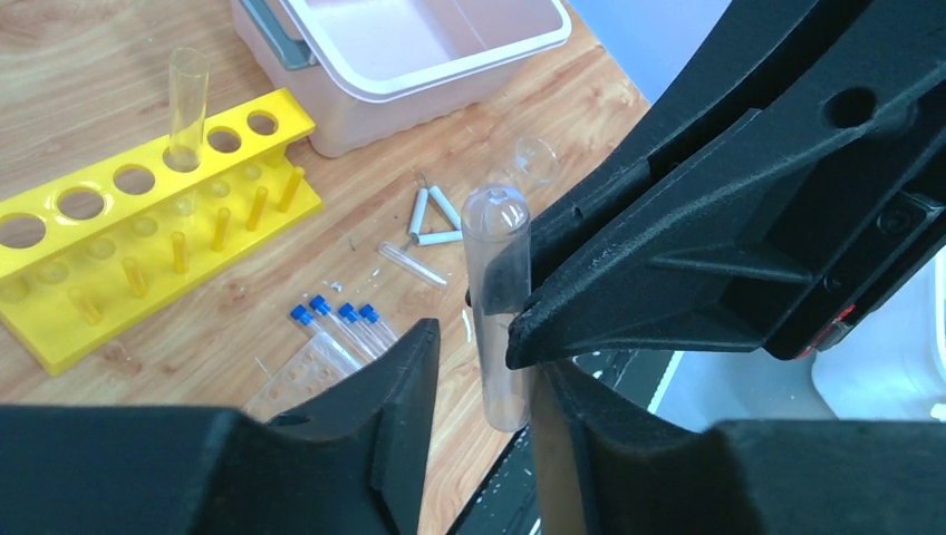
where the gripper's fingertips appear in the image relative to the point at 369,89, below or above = below
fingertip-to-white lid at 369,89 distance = 26 cm
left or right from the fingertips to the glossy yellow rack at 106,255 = left
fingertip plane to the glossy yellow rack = 15 cm
